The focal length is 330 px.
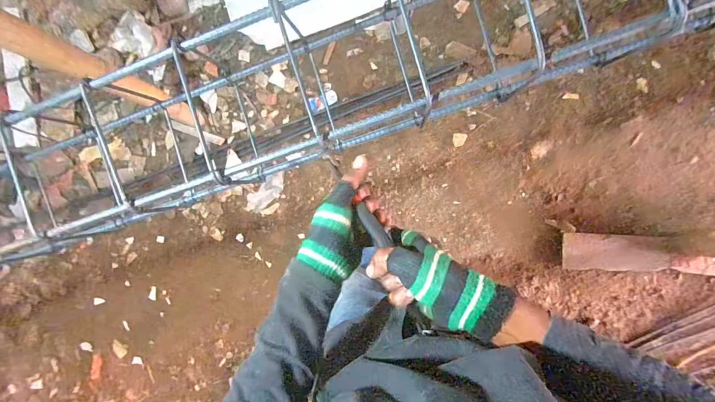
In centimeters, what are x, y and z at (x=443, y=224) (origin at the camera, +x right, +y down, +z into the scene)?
(33.8, 9.3, 128.3)

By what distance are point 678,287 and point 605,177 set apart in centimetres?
45.9

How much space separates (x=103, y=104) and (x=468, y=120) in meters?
1.585

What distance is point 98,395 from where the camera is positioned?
1566 millimetres

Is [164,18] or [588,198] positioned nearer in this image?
[588,198]

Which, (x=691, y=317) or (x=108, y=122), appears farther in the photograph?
(x=108, y=122)

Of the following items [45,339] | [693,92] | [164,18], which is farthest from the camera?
[45,339]

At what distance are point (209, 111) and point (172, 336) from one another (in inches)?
40.61

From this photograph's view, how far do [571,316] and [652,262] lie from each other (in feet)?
1.076

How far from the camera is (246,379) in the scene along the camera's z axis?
34.0 cm

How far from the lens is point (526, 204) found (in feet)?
4.056

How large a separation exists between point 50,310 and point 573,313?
7.674 feet

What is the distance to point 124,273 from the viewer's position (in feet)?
4.995

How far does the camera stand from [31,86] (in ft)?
4.693

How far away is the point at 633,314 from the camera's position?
1.156 meters

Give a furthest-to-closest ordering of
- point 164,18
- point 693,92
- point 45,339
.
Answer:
point 45,339 → point 164,18 → point 693,92

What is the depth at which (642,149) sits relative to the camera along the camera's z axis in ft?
3.772

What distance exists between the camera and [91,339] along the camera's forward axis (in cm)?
158.1

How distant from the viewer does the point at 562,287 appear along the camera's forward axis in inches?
47.72

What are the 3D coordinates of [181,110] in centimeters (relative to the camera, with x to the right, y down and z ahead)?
(-70.9, -36.7, 132.2)

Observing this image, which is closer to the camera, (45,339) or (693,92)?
(693,92)

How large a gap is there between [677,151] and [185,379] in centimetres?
213.5

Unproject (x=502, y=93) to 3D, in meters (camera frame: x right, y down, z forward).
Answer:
(0.243, -0.181, 0.548)
